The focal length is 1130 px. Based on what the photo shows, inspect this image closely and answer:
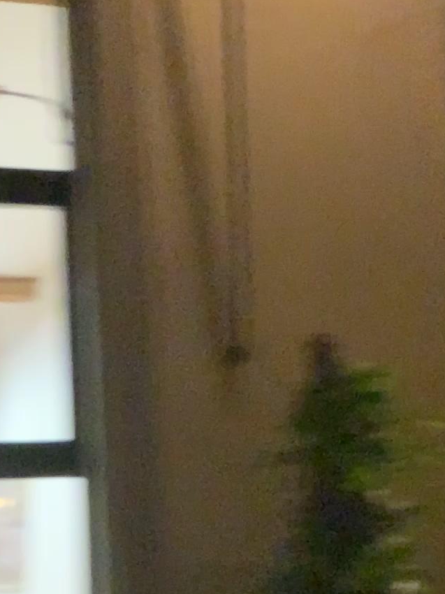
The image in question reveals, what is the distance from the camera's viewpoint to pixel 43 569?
125 inches

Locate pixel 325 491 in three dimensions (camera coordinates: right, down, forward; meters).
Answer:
(0.29, 0.54, 3.08)

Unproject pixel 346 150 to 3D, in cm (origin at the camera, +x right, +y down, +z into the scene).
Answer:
(40, -46, 361)

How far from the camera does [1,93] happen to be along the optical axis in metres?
3.44

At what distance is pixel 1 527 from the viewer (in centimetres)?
317

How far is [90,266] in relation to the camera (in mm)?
3349

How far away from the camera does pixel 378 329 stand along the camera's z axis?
11.3 ft

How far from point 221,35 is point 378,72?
1.75ft

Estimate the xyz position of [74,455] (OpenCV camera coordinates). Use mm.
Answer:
(-422, 451, 3202)

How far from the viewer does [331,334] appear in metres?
3.41

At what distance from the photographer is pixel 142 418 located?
3268mm

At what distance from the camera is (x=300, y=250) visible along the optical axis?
3.47 m

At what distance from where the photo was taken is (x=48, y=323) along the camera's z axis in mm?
3255
